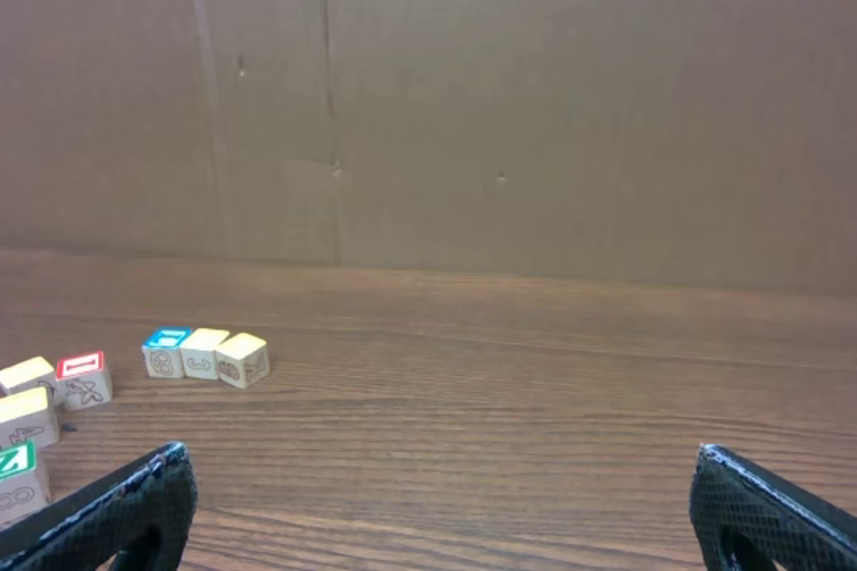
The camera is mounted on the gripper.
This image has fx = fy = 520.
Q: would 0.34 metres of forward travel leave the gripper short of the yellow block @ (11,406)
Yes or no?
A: no
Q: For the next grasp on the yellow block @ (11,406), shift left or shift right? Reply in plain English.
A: Aligning the TCP with the yellow block @ (11,406) requires a shift to the left.
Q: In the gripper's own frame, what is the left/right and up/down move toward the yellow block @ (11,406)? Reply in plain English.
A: To line the gripper up with the yellow block @ (11,406) in its own frame, it should move 0.292 metres left and 0.148 metres down.
